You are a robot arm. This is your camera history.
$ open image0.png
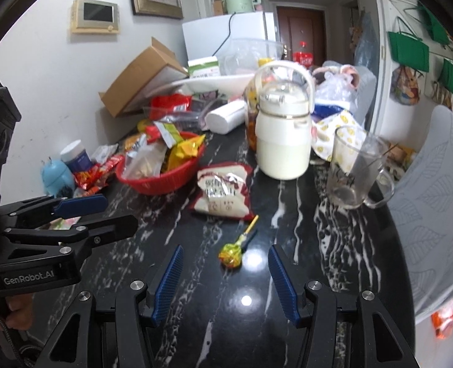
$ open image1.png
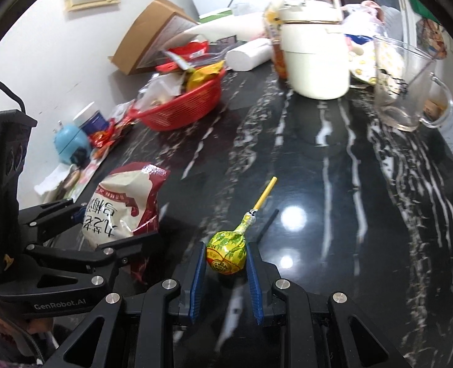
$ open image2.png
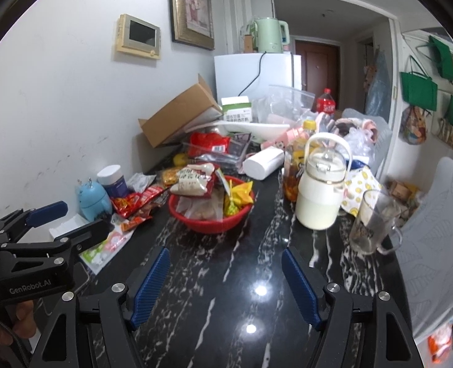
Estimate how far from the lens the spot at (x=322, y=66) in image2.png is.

112.9 in

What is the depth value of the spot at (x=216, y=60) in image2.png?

38.3 in

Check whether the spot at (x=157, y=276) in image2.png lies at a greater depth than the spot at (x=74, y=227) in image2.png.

No

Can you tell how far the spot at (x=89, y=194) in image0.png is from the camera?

13.7 in

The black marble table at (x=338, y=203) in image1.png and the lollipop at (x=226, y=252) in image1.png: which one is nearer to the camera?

The lollipop

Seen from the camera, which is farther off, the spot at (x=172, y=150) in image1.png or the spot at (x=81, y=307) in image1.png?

The spot at (x=172, y=150) in image1.png

